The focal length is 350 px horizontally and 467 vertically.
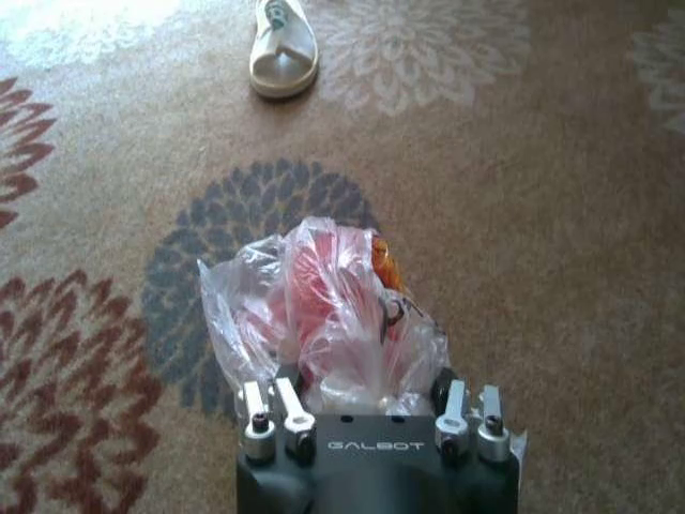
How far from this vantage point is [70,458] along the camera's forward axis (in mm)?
265

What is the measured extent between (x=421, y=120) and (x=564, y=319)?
0.249m

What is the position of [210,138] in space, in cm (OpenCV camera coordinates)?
(-18.6, -12.4, 46.9)

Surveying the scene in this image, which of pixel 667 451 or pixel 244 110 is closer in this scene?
pixel 667 451

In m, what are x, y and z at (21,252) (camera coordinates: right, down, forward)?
(-0.365, -0.007, 0.388)

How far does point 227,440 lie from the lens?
0.861 feet

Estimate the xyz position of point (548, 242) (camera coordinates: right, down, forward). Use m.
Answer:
(0.192, -0.013, 0.332)

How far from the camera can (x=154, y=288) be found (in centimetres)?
34.5

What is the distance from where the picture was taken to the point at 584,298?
0.978ft

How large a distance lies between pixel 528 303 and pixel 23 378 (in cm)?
44.5

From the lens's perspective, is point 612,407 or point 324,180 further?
point 324,180

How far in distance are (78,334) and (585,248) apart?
1.570 ft

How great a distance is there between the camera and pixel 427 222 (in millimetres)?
358

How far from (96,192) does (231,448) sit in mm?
329

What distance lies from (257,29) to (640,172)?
0.547m

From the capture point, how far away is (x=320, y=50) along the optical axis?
0.570 m

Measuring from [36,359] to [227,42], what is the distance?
471 millimetres

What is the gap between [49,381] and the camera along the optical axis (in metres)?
0.301

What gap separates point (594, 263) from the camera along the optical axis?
1.034 ft

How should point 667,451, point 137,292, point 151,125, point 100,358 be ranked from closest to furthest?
point 667,451 → point 100,358 → point 137,292 → point 151,125

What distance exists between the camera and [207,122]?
0.488 meters

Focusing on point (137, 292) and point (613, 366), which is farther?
point (137, 292)

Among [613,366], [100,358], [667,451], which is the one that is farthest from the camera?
[100,358]
